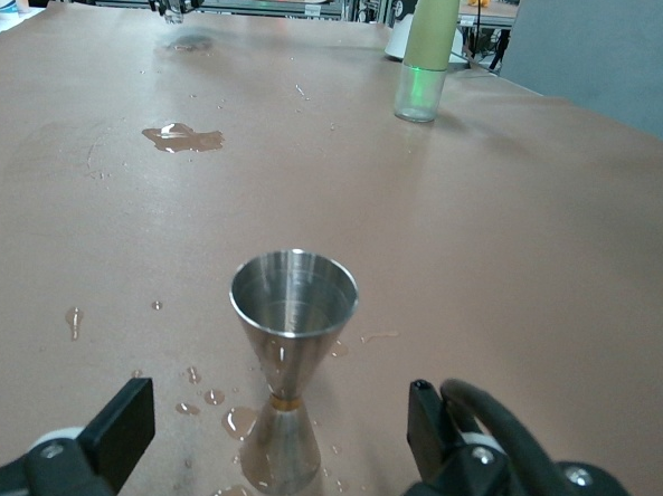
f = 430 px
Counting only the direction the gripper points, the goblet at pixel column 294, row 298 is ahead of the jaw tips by 21 millimeters.
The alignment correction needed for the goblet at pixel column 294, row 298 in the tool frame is 4 millimeters to the right and 36 millimeters up.
